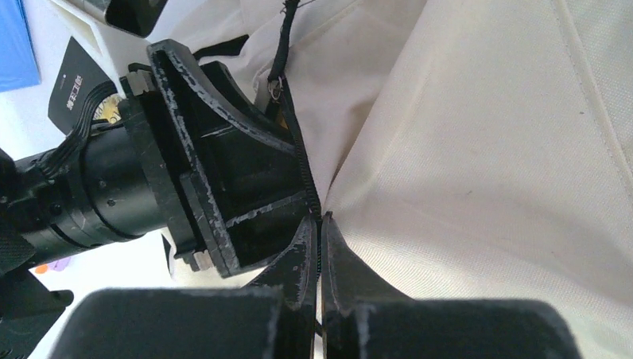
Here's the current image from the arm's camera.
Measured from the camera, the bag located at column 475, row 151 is 20.8 cm away.
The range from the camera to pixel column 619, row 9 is 18.1 cm.
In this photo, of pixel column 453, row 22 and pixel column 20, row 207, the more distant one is pixel column 453, row 22.
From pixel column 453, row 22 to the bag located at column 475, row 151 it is 7.8 cm.
